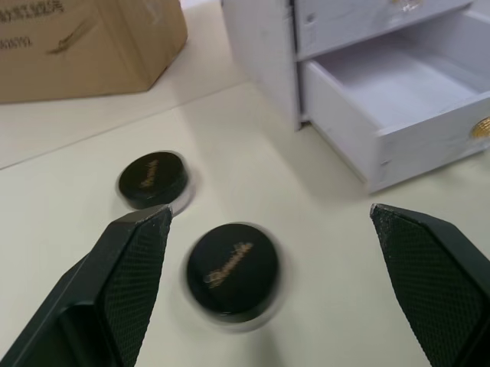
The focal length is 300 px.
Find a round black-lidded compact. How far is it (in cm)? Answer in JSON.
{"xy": [233, 264], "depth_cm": 15.4}
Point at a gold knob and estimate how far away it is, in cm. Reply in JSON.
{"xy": [480, 131], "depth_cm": 18.0}
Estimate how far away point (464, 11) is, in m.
0.232
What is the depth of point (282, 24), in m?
0.197
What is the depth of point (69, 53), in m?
0.346
